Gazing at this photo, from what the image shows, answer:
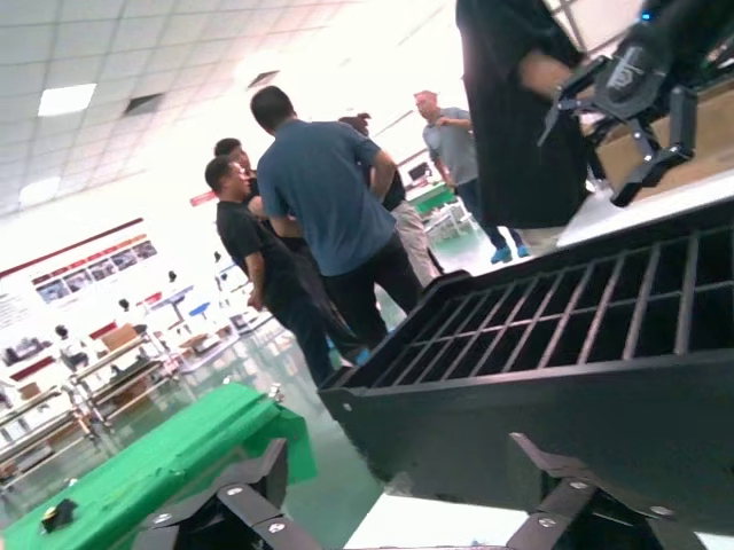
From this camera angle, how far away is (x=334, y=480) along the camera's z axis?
201.2 centimetres

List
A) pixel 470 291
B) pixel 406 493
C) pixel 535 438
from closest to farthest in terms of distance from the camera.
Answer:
pixel 535 438 → pixel 406 493 → pixel 470 291

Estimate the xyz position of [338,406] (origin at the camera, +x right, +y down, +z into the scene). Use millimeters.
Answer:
(-31, 160, 542)

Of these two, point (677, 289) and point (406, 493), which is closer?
point (677, 289)

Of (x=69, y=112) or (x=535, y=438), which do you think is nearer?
(x=535, y=438)

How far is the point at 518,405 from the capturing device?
1.264 ft

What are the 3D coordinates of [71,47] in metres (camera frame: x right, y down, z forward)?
(-2.874, -2.211, 4.360)

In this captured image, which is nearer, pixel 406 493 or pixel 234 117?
pixel 406 493

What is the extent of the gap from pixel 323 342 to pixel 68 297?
557.6cm

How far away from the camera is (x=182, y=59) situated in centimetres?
551.2

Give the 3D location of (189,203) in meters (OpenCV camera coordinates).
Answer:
(-3.032, -1.206, 7.770)

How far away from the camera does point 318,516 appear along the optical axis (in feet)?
5.97

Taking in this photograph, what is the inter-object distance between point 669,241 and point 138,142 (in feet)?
25.43

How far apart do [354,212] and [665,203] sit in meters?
1.15

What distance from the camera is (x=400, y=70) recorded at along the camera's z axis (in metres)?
7.57

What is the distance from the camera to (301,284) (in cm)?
247.5

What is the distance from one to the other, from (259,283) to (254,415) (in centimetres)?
136.9

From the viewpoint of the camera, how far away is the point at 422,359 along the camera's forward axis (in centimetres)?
59.8

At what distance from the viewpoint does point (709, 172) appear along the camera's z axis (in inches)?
40.67

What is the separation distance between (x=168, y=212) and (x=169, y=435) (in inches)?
275.12

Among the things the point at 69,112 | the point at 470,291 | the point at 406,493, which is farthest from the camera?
the point at 69,112

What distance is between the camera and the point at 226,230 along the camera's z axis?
2.41 m

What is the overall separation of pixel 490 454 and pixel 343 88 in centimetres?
807.0
